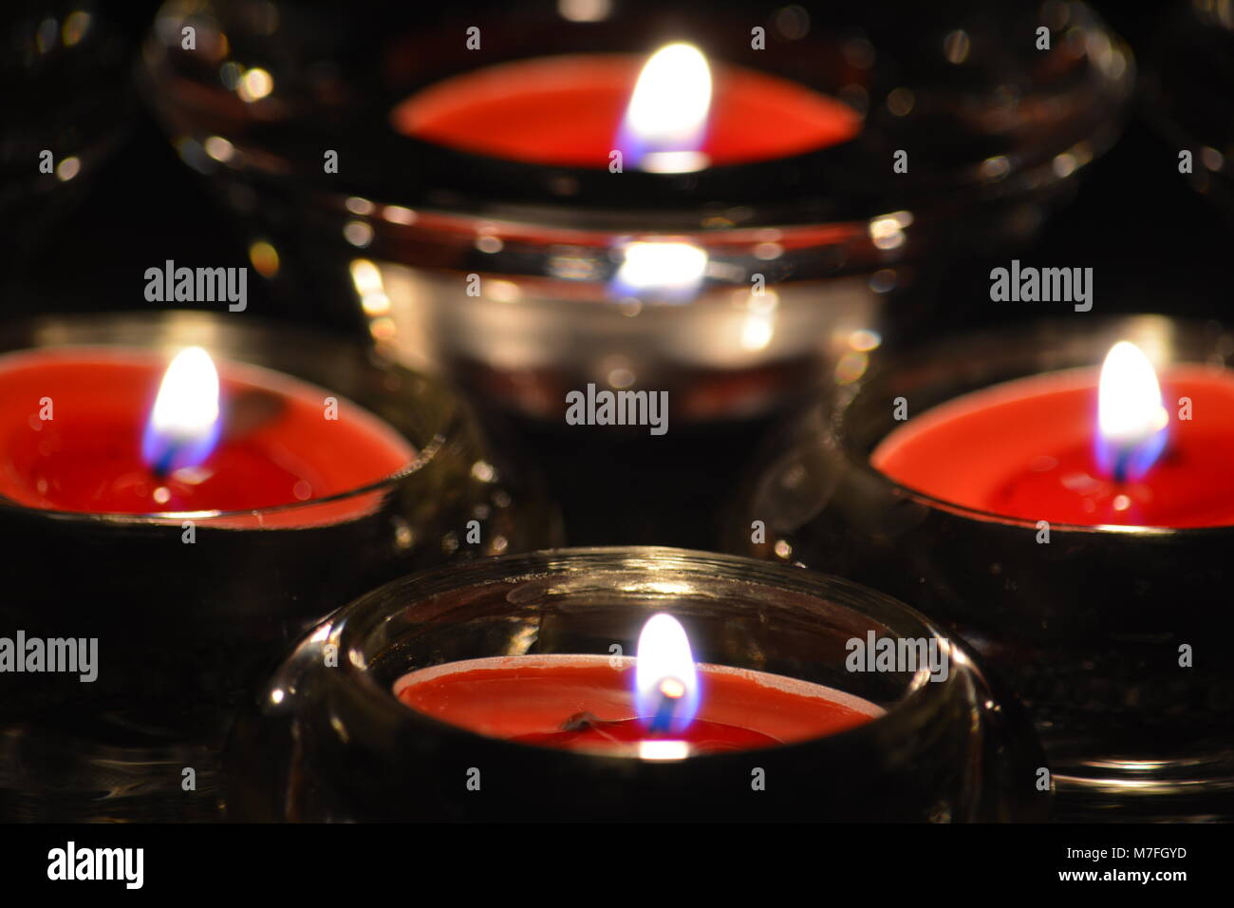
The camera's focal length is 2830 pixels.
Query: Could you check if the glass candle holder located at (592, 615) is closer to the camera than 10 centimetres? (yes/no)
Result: No.
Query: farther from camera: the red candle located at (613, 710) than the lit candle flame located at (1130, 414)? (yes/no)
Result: No.
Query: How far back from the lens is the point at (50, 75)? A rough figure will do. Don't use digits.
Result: Thirty-one centimetres.
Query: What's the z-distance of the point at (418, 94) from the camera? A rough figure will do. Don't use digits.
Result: Thirty-three centimetres.
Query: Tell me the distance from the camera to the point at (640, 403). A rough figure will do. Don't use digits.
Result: Twenty-eight centimetres.
